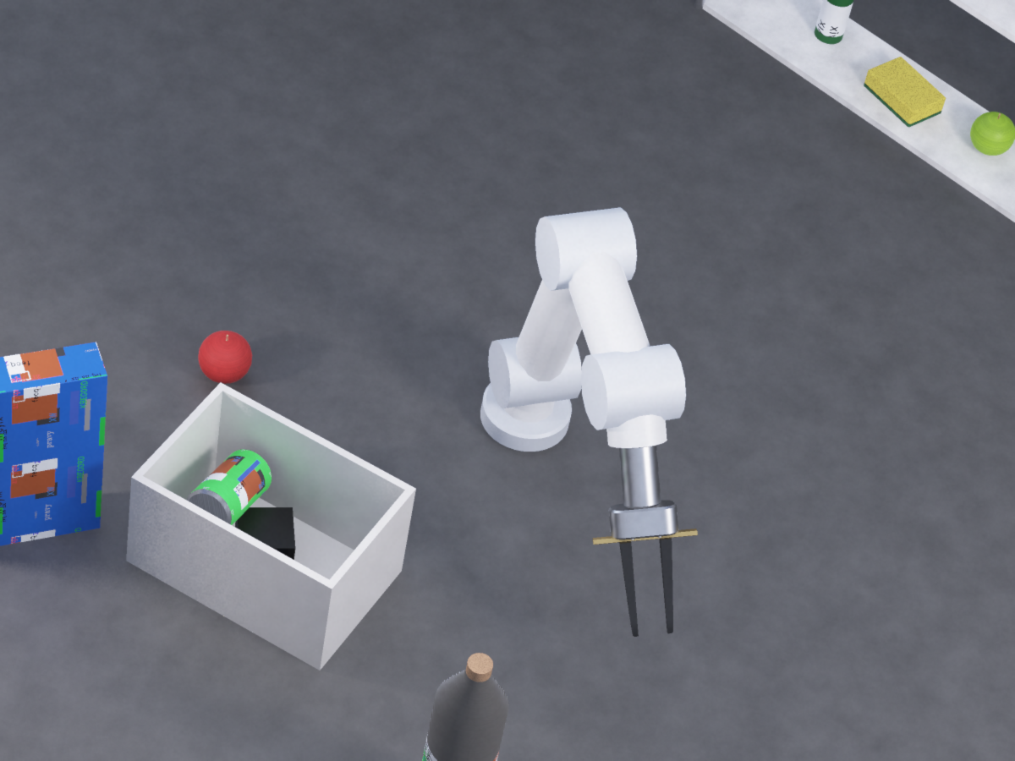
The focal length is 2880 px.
Question: What is the true 3D distance from the can near column 233, row 485 to the bottle near column 468, row 715?
Answer: 0.53 m

Question: Give me the depth of the bottle near column 468, row 715.
Answer: 3.35 m

Question: what is distance of pixel column 447, row 604 to the camera
Answer: 3.78 m

Question: Give me the depth of the can near column 233, row 485.
Answer: 3.70 m

Question: What is the distance between the camera and pixel column 208, row 562?
Answer: 3.66 m

Question: Please tell me the depth of pixel column 118, row 358 as seen from the camera.
Answer: 3.99 m

Question: Give me the depth of pixel column 871, row 386.
Answer: 4.15 m

